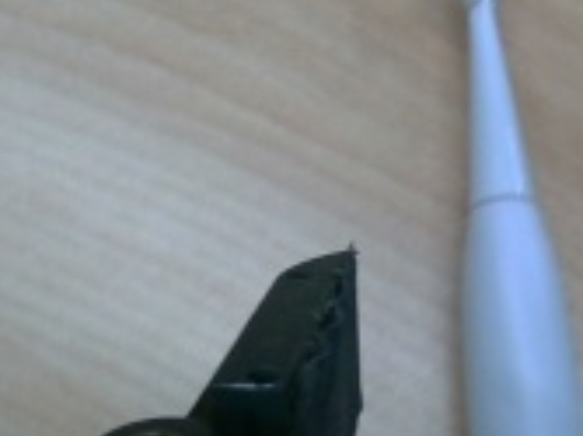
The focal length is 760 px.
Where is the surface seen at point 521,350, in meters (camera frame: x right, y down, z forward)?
(0.048, 0.028, 0.153)

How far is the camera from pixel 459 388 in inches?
6.64

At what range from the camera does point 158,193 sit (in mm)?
190

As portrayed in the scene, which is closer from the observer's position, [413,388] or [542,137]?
[413,388]

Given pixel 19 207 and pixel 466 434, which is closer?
pixel 466 434

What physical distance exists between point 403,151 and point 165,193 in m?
0.058

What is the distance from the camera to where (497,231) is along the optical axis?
164 millimetres

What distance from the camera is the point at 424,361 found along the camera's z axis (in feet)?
0.563

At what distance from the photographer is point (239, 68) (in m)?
0.203

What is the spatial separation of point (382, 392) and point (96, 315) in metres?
0.066

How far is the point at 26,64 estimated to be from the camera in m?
0.205

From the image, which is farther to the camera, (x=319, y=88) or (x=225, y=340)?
(x=319, y=88)

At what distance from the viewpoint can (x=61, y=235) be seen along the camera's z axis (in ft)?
0.615

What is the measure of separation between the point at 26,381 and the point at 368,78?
4.22 inches

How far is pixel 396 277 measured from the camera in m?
0.180

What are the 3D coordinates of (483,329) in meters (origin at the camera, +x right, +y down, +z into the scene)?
(0.041, 0.024, 0.158)

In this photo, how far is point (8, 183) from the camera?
0.633 feet

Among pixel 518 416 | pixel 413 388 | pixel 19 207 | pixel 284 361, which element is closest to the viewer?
pixel 284 361

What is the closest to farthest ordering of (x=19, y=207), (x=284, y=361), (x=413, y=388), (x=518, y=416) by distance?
(x=284, y=361) → (x=518, y=416) → (x=413, y=388) → (x=19, y=207)

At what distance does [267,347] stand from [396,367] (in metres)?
0.098

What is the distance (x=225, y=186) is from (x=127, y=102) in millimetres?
33

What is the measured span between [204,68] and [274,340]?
0.133 metres

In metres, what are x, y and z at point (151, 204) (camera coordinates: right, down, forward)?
(-0.031, -0.003, 0.189)
